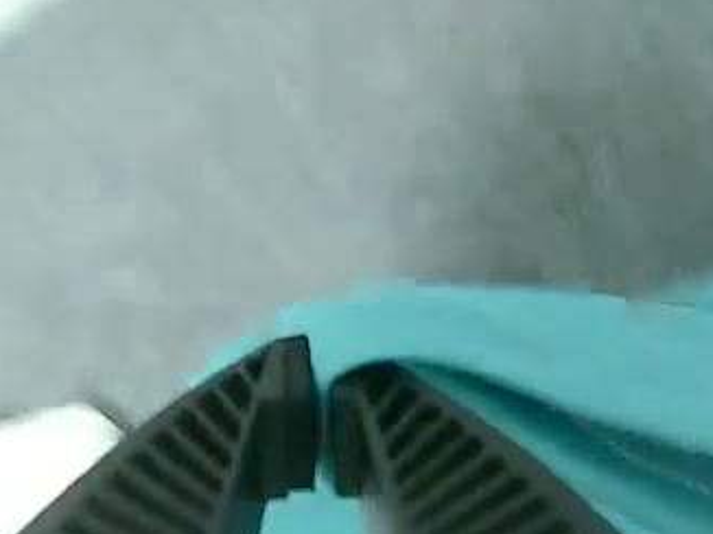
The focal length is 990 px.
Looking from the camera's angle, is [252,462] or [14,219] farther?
[14,219]

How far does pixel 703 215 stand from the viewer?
1.094 feet

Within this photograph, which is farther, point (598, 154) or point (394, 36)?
point (394, 36)

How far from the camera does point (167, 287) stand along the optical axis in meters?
0.390

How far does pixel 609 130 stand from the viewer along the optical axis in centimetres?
35.0

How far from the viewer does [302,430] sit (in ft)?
0.409

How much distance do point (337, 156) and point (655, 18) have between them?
128mm

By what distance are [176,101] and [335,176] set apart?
80 mm

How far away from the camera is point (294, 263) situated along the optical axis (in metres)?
0.375

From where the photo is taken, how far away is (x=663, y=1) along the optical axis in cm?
35.5

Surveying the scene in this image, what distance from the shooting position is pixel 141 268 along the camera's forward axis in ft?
1.296

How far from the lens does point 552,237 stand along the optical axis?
34.7 cm

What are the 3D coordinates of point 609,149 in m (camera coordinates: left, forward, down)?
(-0.090, 0.348, -0.042)

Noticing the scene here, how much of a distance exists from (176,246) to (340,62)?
98 mm

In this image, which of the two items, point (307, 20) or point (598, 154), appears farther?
point (307, 20)

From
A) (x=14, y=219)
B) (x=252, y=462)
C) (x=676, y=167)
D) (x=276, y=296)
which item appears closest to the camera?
(x=252, y=462)

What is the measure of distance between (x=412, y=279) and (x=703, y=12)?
0.142 m

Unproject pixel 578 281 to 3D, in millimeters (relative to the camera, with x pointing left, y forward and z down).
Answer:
(-77, 341, 5)

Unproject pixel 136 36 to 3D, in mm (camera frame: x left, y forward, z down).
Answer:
(95, 421, -99)

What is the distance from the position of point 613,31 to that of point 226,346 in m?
0.186

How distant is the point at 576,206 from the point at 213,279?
14.1 cm

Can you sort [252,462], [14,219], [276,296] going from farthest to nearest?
[14,219]
[276,296]
[252,462]

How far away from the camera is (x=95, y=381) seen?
1.277 feet
